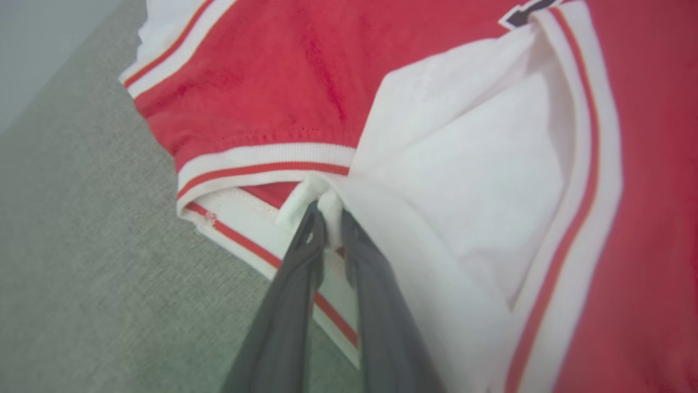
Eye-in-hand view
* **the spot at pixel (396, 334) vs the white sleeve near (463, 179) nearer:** The spot at pixel (396, 334).
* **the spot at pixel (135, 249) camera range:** 12cm.
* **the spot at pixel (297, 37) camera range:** 13cm.
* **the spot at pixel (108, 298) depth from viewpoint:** 12cm.
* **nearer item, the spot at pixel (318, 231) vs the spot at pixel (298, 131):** The spot at pixel (318, 231).
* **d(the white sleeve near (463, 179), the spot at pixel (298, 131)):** 7cm.
